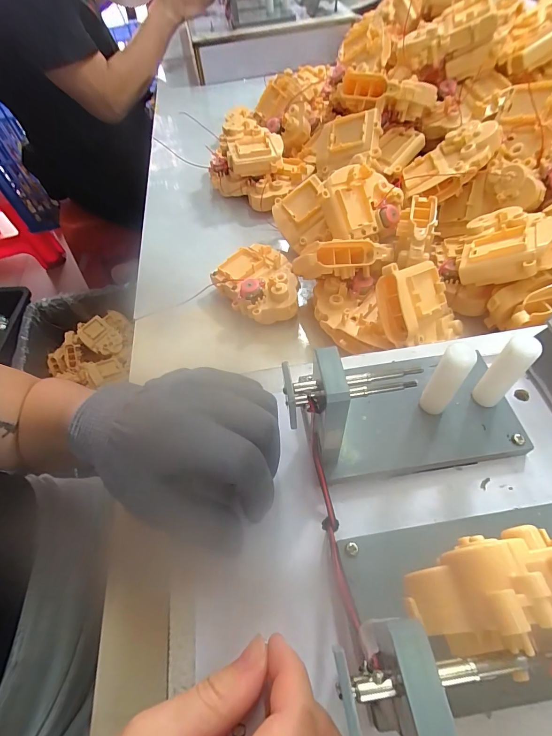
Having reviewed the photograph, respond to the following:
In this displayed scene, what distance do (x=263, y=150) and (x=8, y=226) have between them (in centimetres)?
196.4

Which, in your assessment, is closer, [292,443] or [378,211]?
[292,443]

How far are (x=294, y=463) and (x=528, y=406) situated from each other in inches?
5.92

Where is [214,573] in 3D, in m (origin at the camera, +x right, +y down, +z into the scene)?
(-0.031, 0.105, 0.185)

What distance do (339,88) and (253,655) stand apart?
525mm

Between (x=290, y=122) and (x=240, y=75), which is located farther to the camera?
(x=240, y=75)

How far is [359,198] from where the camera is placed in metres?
0.358

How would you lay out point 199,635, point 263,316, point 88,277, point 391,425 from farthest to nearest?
1. point 88,277
2. point 263,316
3. point 391,425
4. point 199,635

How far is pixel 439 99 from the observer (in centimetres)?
39.7

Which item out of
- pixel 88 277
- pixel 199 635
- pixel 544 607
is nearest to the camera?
pixel 544 607

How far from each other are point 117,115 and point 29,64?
0.159 metres

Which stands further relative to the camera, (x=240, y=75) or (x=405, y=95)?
(x=240, y=75)

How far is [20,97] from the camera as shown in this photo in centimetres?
72.1

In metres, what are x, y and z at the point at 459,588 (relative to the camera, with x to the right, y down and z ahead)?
(0.058, 0.070, 0.116)

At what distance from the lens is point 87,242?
3.211 ft

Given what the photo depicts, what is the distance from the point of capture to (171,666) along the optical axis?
162mm

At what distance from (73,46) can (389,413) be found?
896mm

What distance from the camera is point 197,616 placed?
0.174 metres

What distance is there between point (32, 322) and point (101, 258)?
0.893ft

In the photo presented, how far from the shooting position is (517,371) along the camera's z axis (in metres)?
0.188

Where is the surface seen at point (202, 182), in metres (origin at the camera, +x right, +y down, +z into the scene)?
(-0.107, -0.271, 0.529)

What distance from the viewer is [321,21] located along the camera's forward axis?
692 mm

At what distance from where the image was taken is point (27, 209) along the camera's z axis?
131.3 cm
